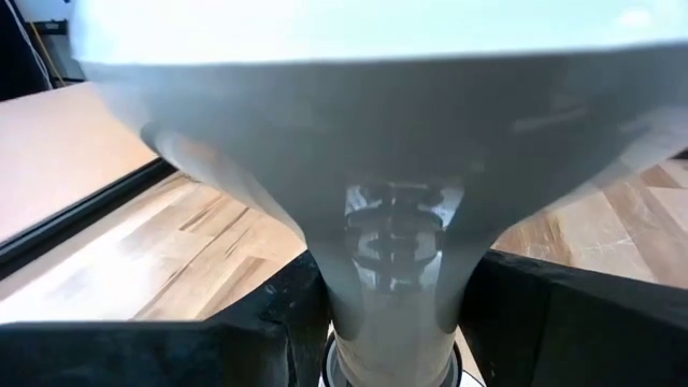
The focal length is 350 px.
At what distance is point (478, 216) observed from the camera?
57 mm

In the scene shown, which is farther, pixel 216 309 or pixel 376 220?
pixel 216 309

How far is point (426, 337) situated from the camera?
0.262ft

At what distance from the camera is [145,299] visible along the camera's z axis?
0.255 metres

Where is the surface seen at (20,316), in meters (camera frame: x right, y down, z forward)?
(-0.231, 0.084, 0.244)

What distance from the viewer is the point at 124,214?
1.189 feet

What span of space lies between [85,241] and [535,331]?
1.259 feet

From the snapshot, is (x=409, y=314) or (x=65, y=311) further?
(x=65, y=311)

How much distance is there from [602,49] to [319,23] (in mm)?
32

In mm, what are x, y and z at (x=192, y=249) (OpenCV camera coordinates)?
(-136, 46, 306)

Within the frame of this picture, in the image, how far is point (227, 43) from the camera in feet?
0.144

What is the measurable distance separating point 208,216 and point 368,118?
13.49 inches

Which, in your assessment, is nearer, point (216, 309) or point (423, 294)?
point (423, 294)

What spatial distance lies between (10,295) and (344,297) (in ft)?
1.056

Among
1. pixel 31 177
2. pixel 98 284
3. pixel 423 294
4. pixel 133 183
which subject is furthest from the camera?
pixel 31 177

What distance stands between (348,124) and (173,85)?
0.025 metres

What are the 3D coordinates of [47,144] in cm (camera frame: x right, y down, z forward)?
(-49.8, -8.9, 57.3)

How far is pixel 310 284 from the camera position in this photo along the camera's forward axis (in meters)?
0.074

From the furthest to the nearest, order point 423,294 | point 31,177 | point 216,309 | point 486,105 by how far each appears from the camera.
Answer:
point 31,177 → point 216,309 → point 423,294 → point 486,105

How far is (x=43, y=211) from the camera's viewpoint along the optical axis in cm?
37.5

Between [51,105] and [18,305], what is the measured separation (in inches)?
30.77

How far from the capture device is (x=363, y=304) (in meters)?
0.073

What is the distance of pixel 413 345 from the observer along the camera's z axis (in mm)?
80
